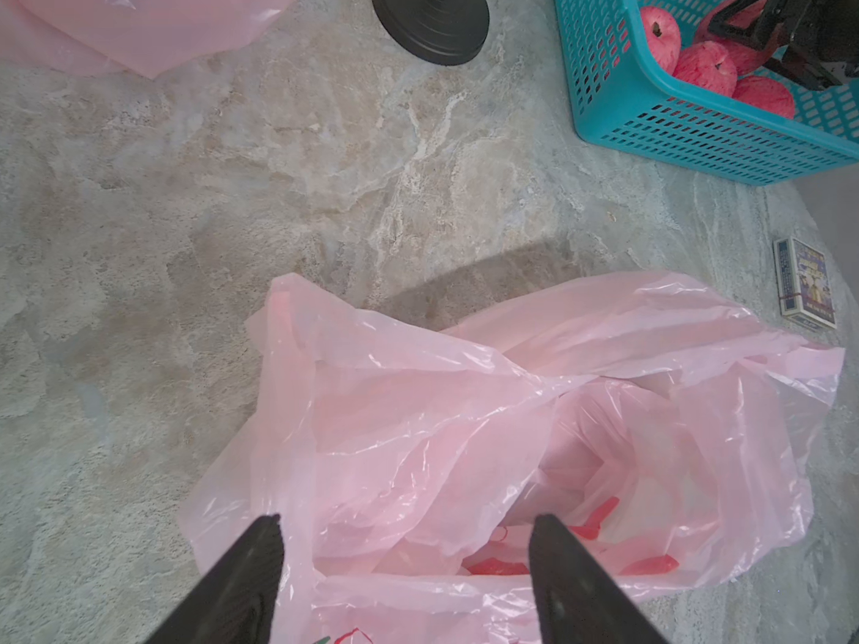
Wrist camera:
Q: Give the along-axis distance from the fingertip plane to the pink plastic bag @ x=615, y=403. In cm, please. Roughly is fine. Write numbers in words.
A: sixteen centimetres
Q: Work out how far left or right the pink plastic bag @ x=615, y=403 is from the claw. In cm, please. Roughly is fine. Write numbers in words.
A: fourteen centimetres to the right
